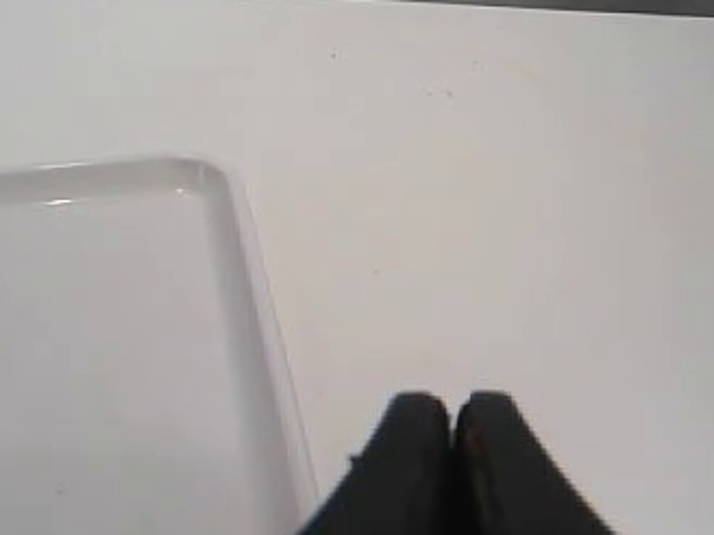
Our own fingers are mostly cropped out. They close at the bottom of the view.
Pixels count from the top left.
Along the gripper's pointing direction, the white tray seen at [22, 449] lies ahead of the fingertips by 20.7cm.
Measured sideways from the fingers, the position of the white tray is 13.4cm left.
